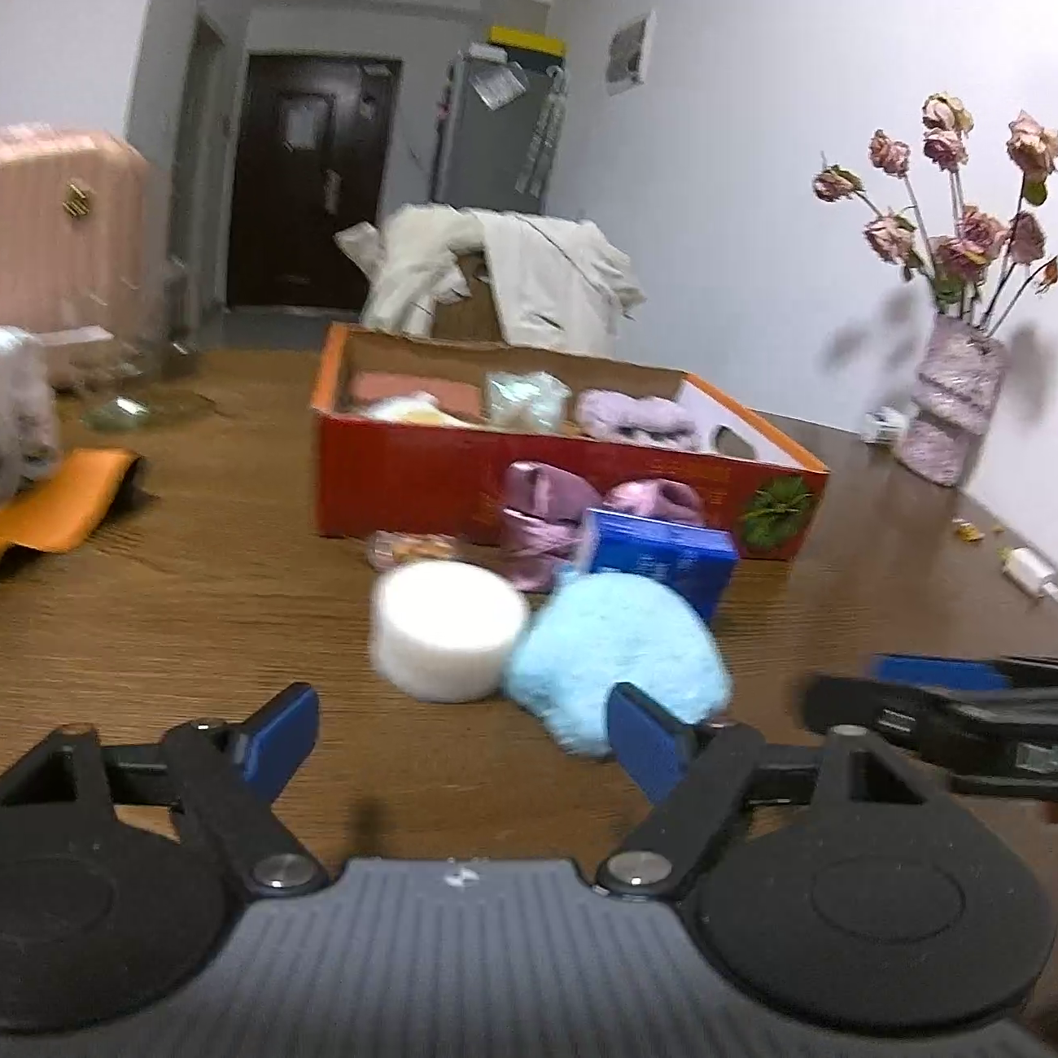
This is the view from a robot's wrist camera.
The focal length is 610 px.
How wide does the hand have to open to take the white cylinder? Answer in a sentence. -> From the image, the width of the white cylinder is estimated at 6.0 cm.
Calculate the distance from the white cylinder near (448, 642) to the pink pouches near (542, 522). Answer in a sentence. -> The actual distance between the white cylinder and the pink pouches is close to 9.2 cm.
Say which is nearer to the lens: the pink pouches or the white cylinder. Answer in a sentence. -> When the pink pouches and the white cylinder are compared by distance to the camera, the closer is the white cylinder.
